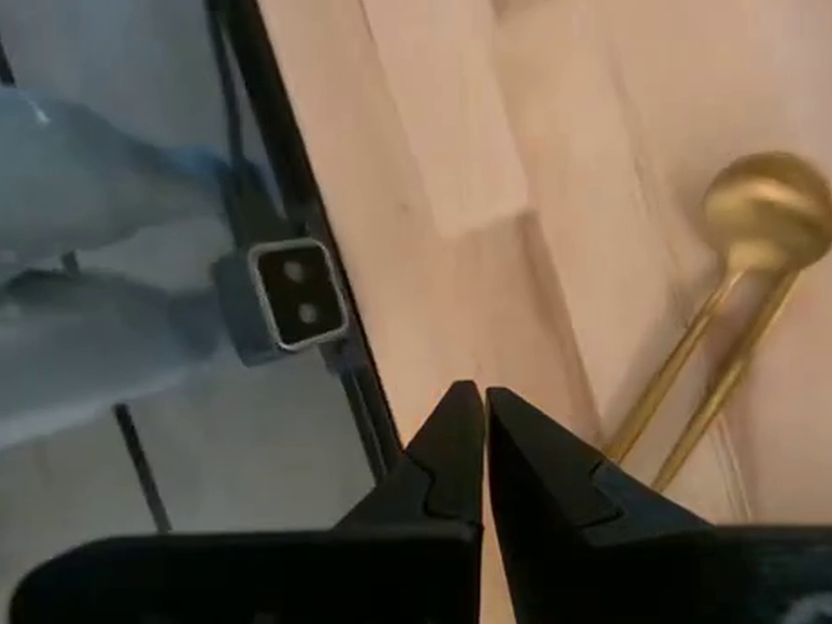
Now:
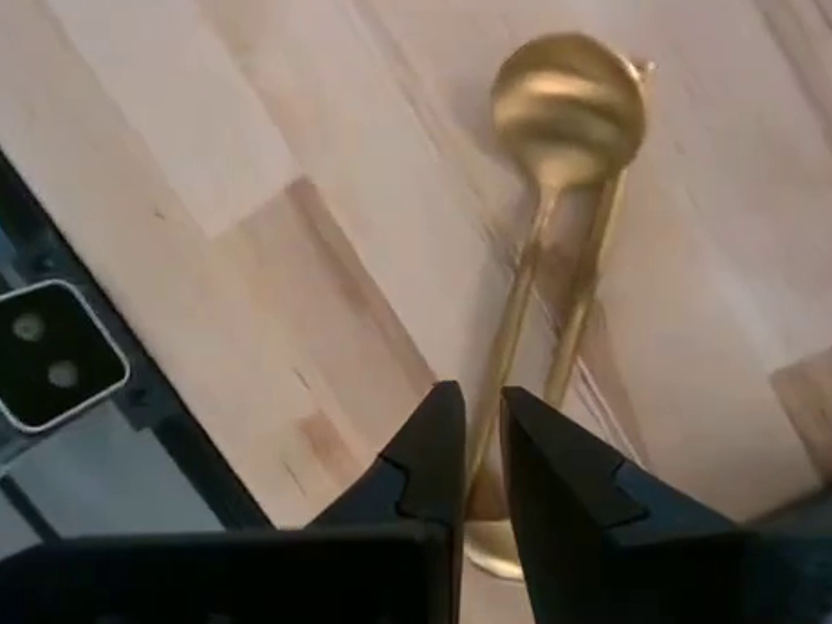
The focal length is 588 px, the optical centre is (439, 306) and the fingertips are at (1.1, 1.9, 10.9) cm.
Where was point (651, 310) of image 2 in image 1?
[796, 388]
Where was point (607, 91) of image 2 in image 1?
[809, 204]
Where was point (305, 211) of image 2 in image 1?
[525, 238]
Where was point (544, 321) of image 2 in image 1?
[699, 374]
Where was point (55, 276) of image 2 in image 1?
[315, 238]
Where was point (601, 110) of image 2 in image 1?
[800, 219]
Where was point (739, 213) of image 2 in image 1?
out of view
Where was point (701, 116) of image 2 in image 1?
out of view
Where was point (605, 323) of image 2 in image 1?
[752, 389]
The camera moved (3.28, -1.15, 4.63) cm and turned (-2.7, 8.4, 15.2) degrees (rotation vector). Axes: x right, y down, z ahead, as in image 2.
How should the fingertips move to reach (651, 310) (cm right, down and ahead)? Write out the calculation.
Match in image 1: (796, 388)
Lens distortion: too large to triangulate
Depth by eye ≈ 16.8 cm
Right of the camera = (x − centre x) × depth ÷ focal length = (651 − 439) × 16.8 ÷ 588 = 6.1 cm
Down from the camera = (y − centre y) × depth ÷ focal length = (310 − 306) × 16.8 ÷ 588 = 0.1 cm
Offset = (right, down, depth) − fingertips = (6.1, 0.1, 16.8) − (1.1, 1.9, 10.9) = (5.0, -1.8, 5.9) cm
Between the fingers? no
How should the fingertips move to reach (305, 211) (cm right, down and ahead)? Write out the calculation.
Match in image 1: (525, 238)
Lens distortion: small
Corrected for the turn = (525, 238) rotated by (2.7, -8.4, -15.2) degrees = (415, 202)
Parallax in x = 415 − 305 = 110 px
Pixels from centre = 415 − 439 = -24 px
Depth = (focal length × move right − pixels from centre × move ahead) ÷ parallax = (588 × 3.28 − (-24) × 4.63) ÷ 110 = (1928.64 − (-111.12)) ÷ 110 = 2039.76 ÷ 110 = 18.5 cm
Right of the camera = (x − centre x) × depth ÷ focal length = (305 − 439) × 18.5 ÷ 588 = -4.2 cm
Down from the camera = (y − centre y) × depth ÷ focal length = (211 − 306) × 18.5 ÷ 588 = -3.0 cm
Offset = (right, down, depth) − fingertips = (-4.2, -3.0, 18.5) − (1.1, 1.9, 10.9) = (-5.3, -4.9, 7.6) cm
Between the fingers? no
